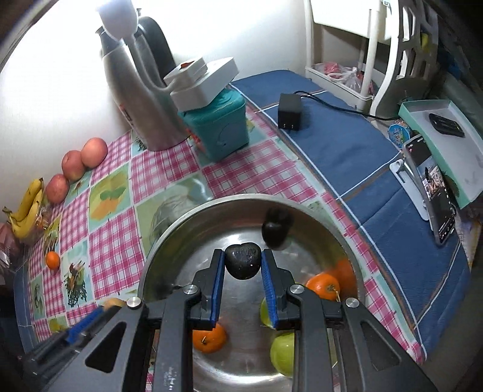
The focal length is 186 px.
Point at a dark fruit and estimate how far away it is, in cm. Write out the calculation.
Position in the image: (243, 260)
Edges: (242, 243), (243, 280)
Apparent span = sqrt((243 - 242)^2 + (280 - 243)^2) = 37 px
Real span: about 2.5 cm
Depth = focal length * real span / apparent span = 186 * 2.5 / 37 = 12.6 cm
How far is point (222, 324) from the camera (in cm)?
17.3
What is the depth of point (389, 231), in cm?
18.5
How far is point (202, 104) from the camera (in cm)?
19.0
